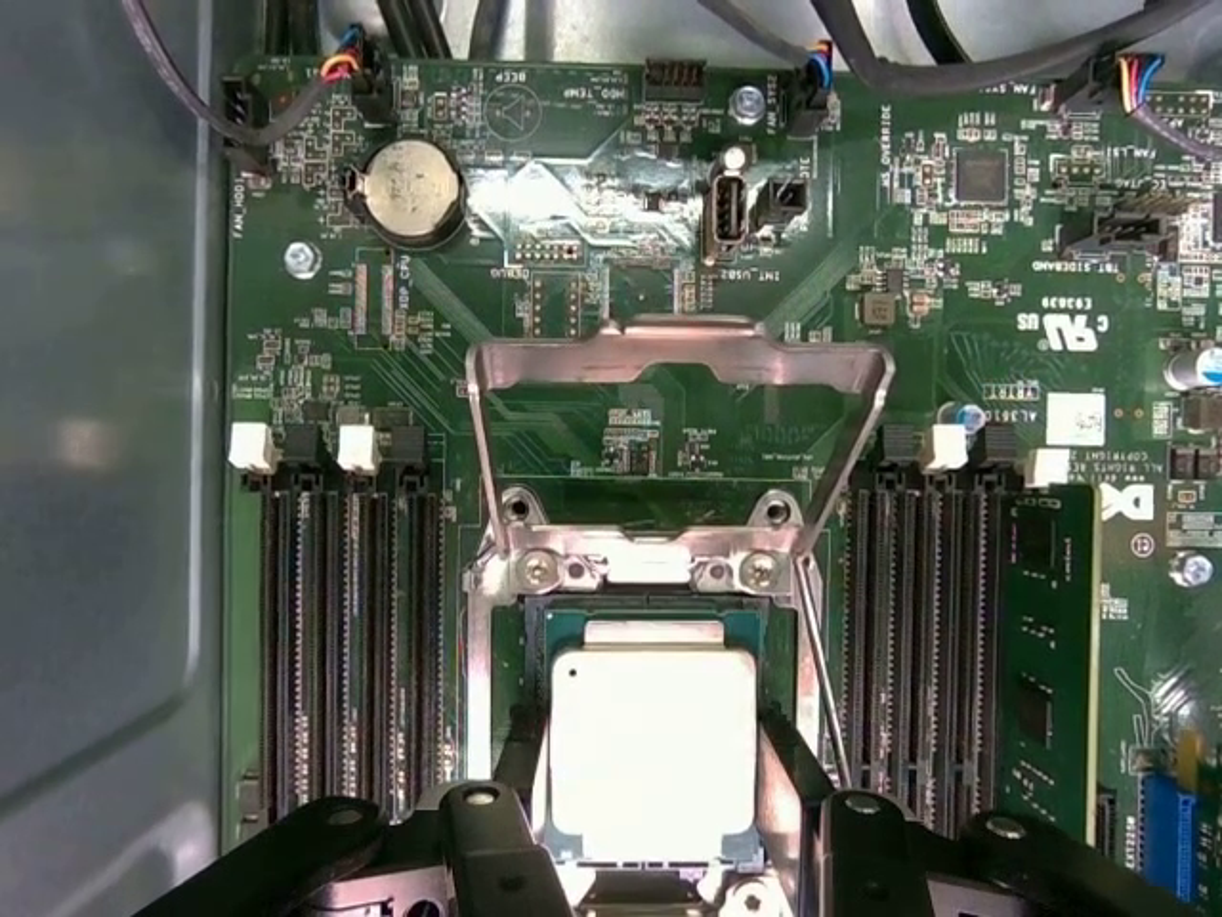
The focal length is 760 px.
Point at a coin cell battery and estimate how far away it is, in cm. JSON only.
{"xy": [405, 191], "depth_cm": 15.5}
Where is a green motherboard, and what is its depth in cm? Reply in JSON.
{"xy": [575, 251], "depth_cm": 16.2}
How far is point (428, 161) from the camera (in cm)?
15.5
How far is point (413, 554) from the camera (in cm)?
15.9
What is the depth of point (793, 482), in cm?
16.3
